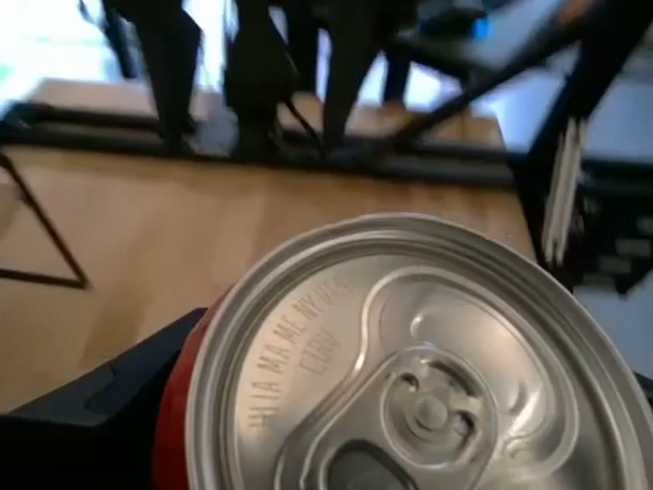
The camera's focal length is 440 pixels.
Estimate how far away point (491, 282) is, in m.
0.076
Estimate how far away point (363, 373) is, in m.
0.068
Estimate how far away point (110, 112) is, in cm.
65.4
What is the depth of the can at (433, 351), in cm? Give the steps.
True span ≈ 6.4 cm
Edge pixels: (199, 351), (616, 351)
Span in the image = 616 − 199 = 417 px
Distance = focal length × true span / span in the image = 440 × 6.4 / 417 = 6.8 cm
